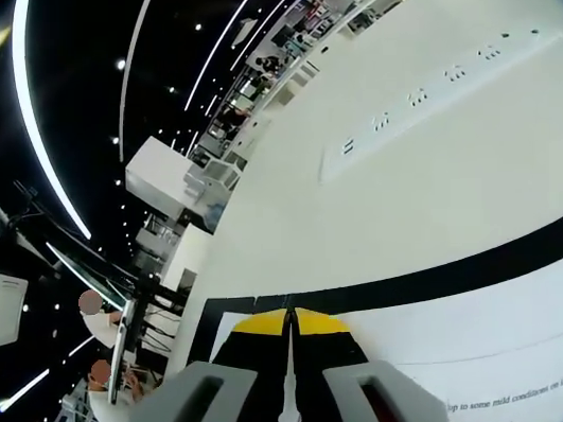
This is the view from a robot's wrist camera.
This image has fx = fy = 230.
Is the spot at column 147, row 136 less than 600 cm from the camera? (Y/N)
Answer:
Y
Would the spot at column 399, row 288 be farther from the viewpoint than the spot at column 243, row 69? (Y/N)
Answer:
N
Find the distance between the spot at column 174, row 168 and the spot at column 147, row 136. Use centimetres.
Answer:
Around 103 cm, point to point.
